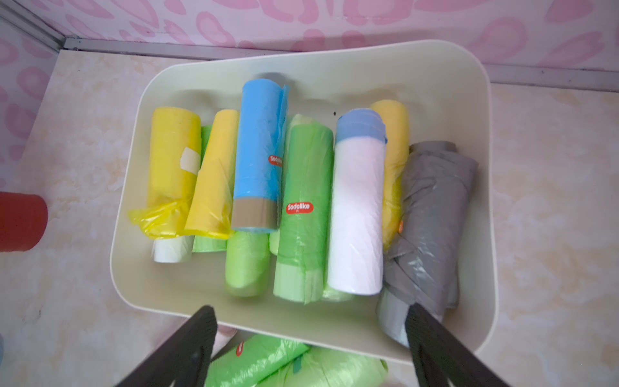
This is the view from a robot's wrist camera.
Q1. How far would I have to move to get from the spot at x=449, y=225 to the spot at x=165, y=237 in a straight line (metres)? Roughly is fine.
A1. About 0.26 m.

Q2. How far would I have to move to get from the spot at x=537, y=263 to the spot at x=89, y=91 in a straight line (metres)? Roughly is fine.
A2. About 0.70 m.

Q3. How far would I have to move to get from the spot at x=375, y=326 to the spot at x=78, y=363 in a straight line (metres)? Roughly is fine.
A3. About 0.43 m.

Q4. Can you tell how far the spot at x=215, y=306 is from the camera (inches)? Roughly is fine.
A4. About 9 in.

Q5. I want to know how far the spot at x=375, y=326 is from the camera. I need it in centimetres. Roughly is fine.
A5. About 21 cm.

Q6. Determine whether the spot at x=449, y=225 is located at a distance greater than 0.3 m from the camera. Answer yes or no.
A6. No.

